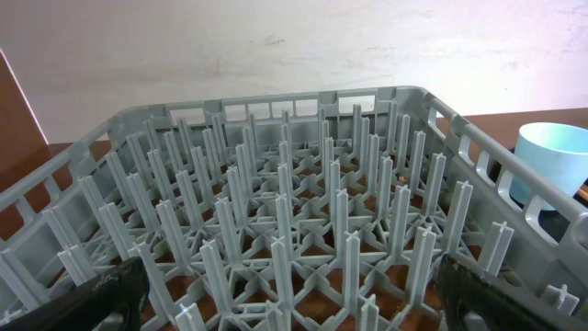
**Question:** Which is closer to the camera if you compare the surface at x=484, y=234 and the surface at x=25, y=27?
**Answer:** the surface at x=484, y=234

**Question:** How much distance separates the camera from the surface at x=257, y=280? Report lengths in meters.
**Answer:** 0.276 m

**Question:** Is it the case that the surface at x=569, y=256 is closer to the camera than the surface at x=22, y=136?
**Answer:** yes

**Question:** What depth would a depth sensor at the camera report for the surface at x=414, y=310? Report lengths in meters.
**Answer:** 0.245 m

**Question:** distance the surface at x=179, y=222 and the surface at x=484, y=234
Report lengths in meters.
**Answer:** 0.343 m

